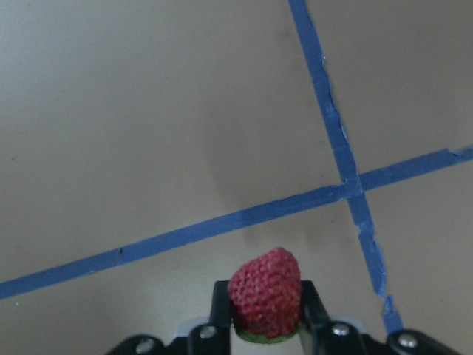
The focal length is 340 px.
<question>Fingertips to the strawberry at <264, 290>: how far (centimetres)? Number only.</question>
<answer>2.6</answer>
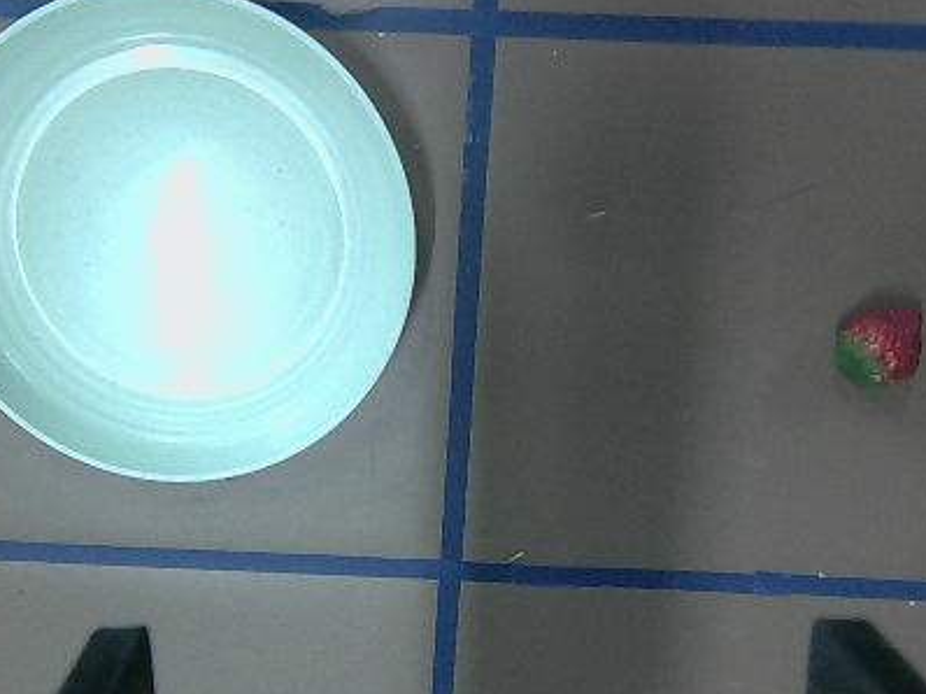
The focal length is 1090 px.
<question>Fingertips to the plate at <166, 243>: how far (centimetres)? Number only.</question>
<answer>32.1</answer>
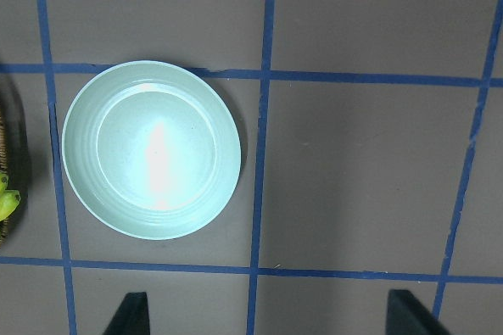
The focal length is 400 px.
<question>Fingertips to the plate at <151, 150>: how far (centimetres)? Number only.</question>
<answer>32.7</answer>
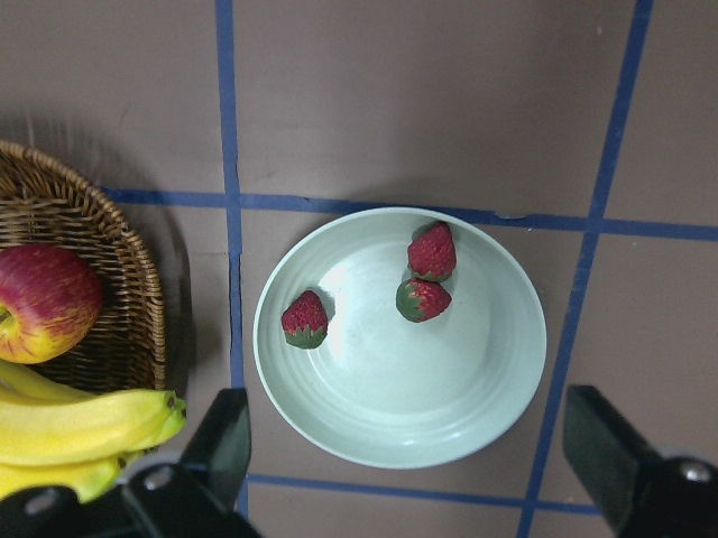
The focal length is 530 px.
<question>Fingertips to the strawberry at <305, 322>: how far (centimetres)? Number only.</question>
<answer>18.9</answer>
